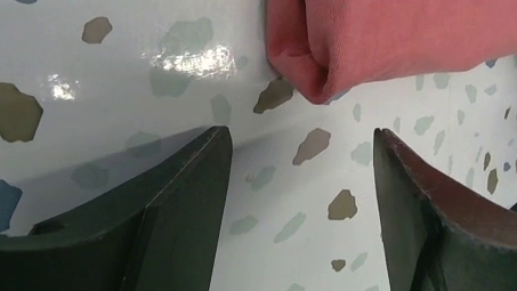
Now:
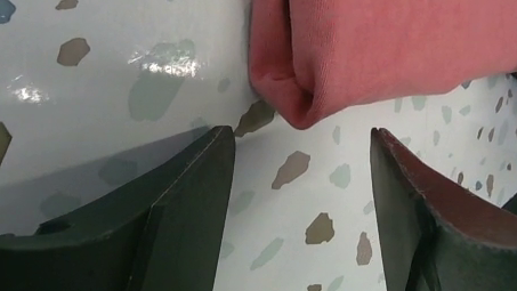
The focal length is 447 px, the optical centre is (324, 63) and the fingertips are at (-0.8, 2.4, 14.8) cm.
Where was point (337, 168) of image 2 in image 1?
[358, 146]
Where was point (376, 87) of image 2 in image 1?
[392, 62]
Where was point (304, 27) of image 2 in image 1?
[317, 3]
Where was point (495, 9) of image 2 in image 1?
out of view
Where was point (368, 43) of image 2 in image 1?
[383, 19]
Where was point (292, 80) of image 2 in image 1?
[308, 56]
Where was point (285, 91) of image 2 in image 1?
[302, 67]
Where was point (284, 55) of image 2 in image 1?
[300, 32]
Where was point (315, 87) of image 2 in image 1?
[330, 62]
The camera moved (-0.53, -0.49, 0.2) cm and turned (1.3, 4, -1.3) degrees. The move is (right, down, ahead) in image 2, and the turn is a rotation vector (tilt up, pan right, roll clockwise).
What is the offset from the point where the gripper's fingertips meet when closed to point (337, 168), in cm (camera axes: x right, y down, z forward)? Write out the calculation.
Match in image 1: (358, 146)
Lens distortion: small
Corrected for the turn = (358, 146) rotated by (-1.3, -4, 1.3) degrees = (325, 157)
Parallax in x = 325 − 337 = -12 px
Pixels from centre = 325 − 324 = 1 px
Depth = (focal length × move right − pixels from centre × move ahead) / parallax = (447 × (-0.53) − 1 × 0.2) / (-12) = (-236.91 − 0.2) / (-12) = -237.11 / (-12) = 19.8 cm
Right of the camera = (x − centre x) × depth / focal length = (337 − 324) × 19.8 / 447 = 0.6 cm
Down from the camera = (y − centre y) × depth / focal length = (168 − 63) × 19.8 / 447 = 4.7 cm
Offset = (right, down, depth) − fingertips = (0.6, 4.7, 19.8) − (-0.8, 2.4, 14.8) = (1.4, 2.3, 5.0) cm
Would closing now pinch that exact spot? no
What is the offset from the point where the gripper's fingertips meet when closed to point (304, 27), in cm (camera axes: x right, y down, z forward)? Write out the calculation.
Match in image 1: (317, 3)
Lens distortion: small
Corrected for the turn = (317, 3) rotated by (-1.3, -4, 1.3) degrees = (287, 13)
Parallax in x = 287 − 304 = -17 px
Pixels from centre = 287 − 324 = -37 px
Depth = (focal length × move right − pixels from centre × move ahead) / parallax = (447 × (-0.53) − (-37) × 0.2) / (-17) = (-236.91 − (-7.4)) / (-17) = -229.51 / (-17) = 13.5 cm
Right of the camera = (x − centre x) × depth / focal length = (304 − 324) × 13.5 / 447 = -0.6 cm
Down from the camera = (y − centre y) × depth / focal length = (27 − 63) × 13.5 / 447 = -1.1 cm
Offset = (right, down, depth) − fingertips = (-0.6, -1.1, 13.5) − (-0.8, 2.4, 14.8) = (0.2, -3.5, -1.3) cm
Would closing now pinch that exact spot? no
